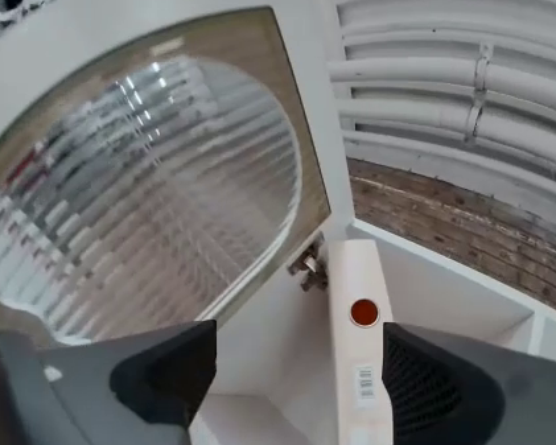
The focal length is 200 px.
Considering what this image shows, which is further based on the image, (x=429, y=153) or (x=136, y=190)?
(x=429, y=153)

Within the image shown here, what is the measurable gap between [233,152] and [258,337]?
0.706 feet

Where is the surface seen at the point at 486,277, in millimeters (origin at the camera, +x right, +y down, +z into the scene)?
(235, 63, 152)

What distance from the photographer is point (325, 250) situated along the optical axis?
24.7 cm

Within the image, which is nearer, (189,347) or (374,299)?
(189,347)

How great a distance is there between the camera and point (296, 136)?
17.0cm

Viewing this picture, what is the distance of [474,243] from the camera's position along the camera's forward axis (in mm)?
446

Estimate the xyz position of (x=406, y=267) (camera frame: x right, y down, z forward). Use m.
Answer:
(0.168, 0.059, 0.228)

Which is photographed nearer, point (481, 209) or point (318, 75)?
point (318, 75)

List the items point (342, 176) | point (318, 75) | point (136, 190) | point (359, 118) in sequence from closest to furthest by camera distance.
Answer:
1. point (136, 190)
2. point (318, 75)
3. point (342, 176)
4. point (359, 118)

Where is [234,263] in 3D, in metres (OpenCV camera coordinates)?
(-0.039, 0.036, 0.177)

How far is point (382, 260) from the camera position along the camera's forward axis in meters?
0.254

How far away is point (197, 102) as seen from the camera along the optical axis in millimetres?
115

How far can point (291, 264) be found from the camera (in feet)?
0.745

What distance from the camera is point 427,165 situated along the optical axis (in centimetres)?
71.8

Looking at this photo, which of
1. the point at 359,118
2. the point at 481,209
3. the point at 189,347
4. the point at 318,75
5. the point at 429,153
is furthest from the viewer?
the point at 359,118

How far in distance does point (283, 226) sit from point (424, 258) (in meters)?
0.172

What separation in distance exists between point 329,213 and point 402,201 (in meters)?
0.589

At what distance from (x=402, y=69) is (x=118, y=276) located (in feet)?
2.765

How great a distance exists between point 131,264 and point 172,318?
63 mm

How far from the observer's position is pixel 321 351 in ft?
1.112

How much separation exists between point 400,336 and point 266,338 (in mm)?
224

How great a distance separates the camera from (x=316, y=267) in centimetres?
24.7
